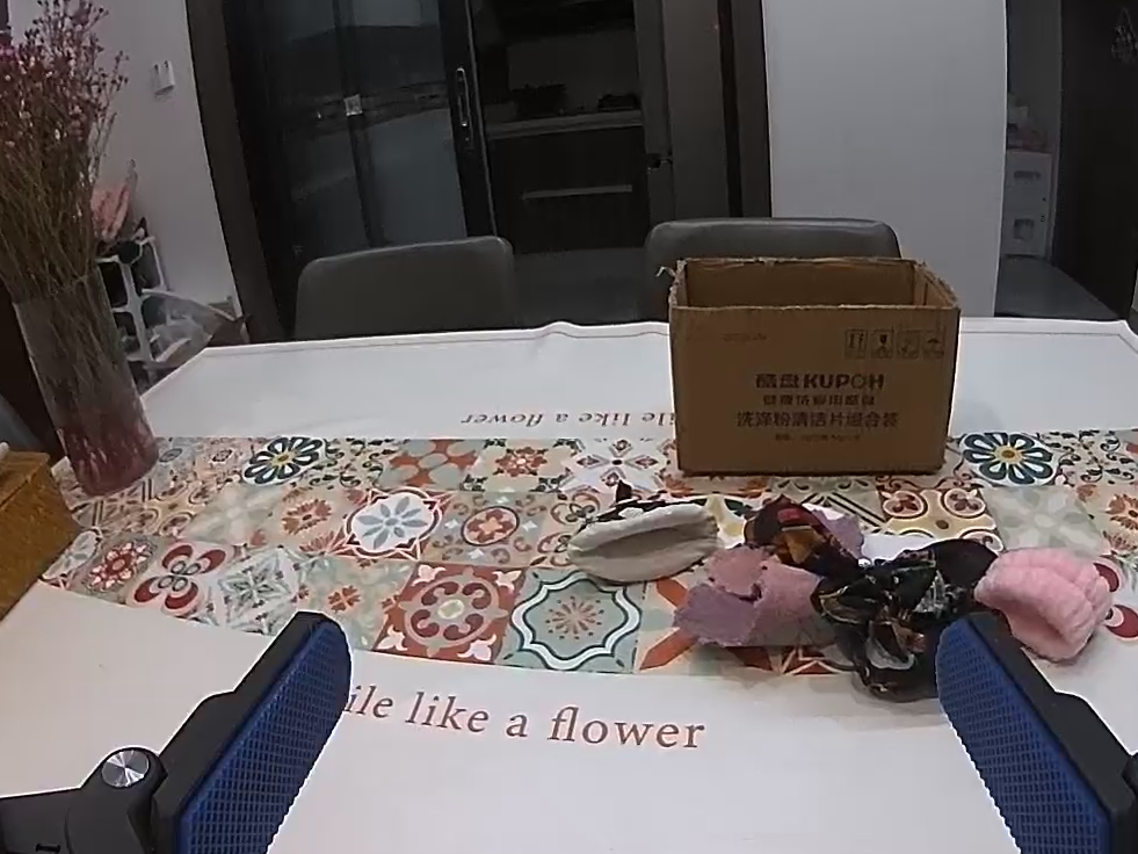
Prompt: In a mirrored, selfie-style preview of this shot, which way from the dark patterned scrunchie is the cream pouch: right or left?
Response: right

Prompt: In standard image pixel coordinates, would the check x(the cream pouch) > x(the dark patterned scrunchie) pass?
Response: no

